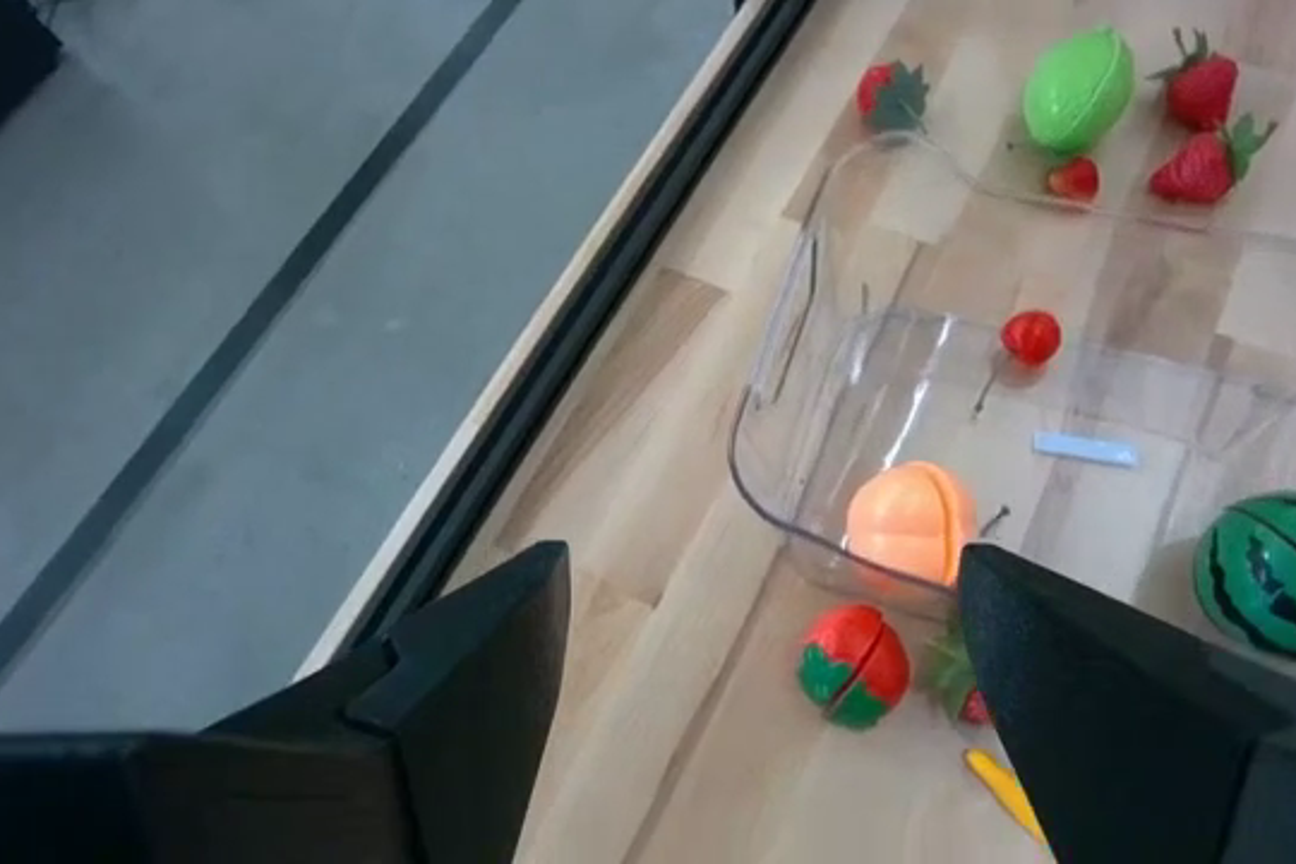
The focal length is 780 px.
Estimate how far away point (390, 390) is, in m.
1.45
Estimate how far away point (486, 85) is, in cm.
173.7
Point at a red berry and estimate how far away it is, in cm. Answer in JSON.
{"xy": [1203, 80], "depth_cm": 39.0}
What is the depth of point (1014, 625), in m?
0.09
